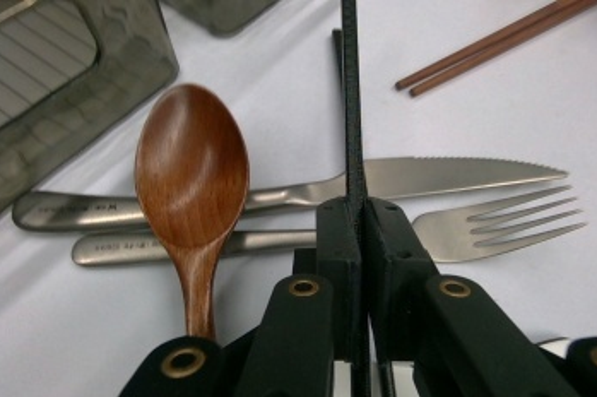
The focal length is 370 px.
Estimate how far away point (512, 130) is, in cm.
18.8
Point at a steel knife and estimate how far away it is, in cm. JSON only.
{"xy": [438, 175], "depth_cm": 16.5}
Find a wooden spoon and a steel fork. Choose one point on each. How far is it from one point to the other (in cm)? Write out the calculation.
Wooden spoon: at (192, 171), depth ≈ 14.5 cm
Steel fork: at (490, 226), depth ≈ 16.1 cm
Offset across the image ≈ 12.6 cm
Depth offset = 16.1 − 14.5 = 1.6 cm
Distance = √(offset across the image² + depth offset²) = √(12.6² + 1.6²) = 12.7 cm
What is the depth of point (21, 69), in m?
0.12
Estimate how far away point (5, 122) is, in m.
0.13
